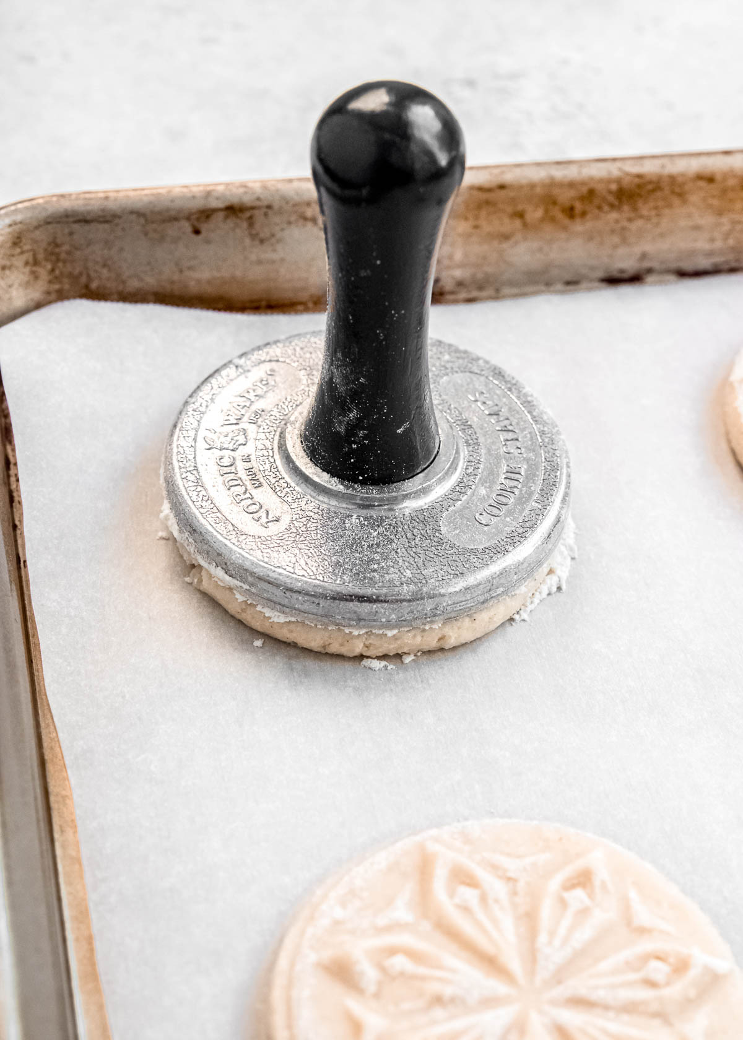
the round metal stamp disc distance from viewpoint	0.270 m
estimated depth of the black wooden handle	0.248 m
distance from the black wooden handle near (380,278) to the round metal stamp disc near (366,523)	0.047 m
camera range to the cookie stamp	0.268 m
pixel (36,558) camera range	0.281 m
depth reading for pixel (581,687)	0.273 m
